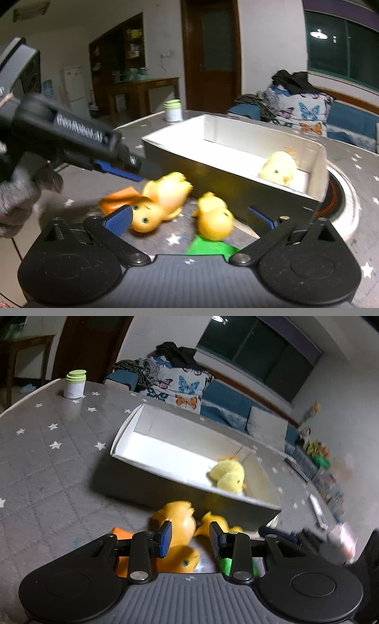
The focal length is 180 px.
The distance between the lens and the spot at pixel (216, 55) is two hundred eleven centimetres.
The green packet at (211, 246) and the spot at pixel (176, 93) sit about two hundred sixty-four centimetres from each other.
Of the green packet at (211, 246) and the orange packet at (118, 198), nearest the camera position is the green packet.
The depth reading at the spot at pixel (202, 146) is forty-one centimetres.
